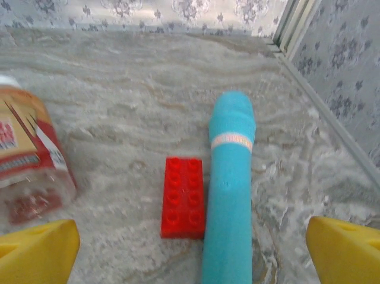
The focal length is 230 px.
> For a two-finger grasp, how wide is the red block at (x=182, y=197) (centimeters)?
Approximately 3.2 cm.
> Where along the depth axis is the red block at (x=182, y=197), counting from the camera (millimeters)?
Somewhere near 177 mm.
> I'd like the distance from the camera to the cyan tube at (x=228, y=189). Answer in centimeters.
About 17.0 cm.
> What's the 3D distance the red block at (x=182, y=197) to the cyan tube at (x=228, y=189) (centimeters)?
Somewhere around 3.5 cm.
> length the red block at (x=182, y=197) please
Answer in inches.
Looks like 2.5 in.
